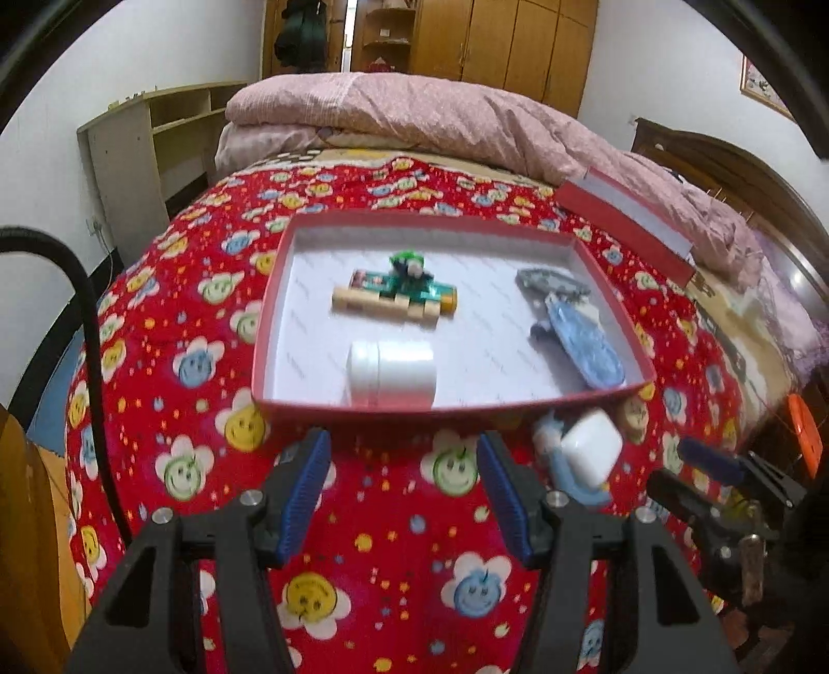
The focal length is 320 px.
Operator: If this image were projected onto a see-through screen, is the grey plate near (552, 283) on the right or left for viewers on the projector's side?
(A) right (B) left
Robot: A
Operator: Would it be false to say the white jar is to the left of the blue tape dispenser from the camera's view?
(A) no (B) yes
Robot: A
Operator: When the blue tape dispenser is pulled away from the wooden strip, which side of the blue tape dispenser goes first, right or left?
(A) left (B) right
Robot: B
